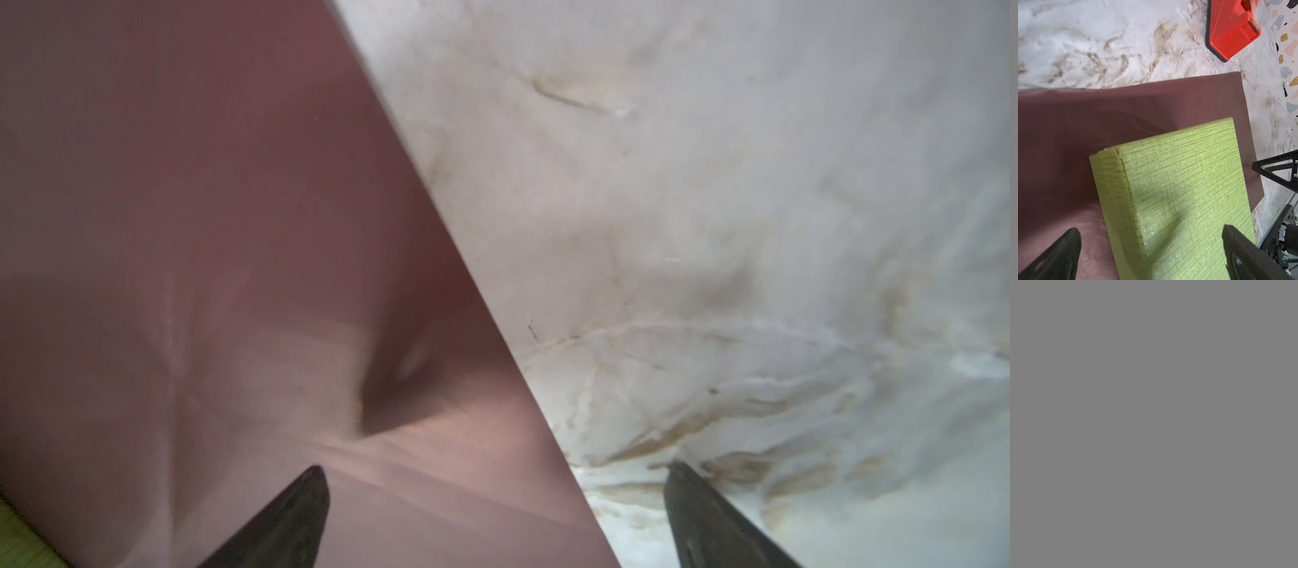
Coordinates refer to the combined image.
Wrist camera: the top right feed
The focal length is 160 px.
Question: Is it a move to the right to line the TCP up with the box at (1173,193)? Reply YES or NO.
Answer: YES.

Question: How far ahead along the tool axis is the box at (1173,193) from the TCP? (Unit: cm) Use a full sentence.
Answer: The forward offset of the box at (1173,193) from the gripper's fingertips along the gripper's axis is 2.1 centimetres.

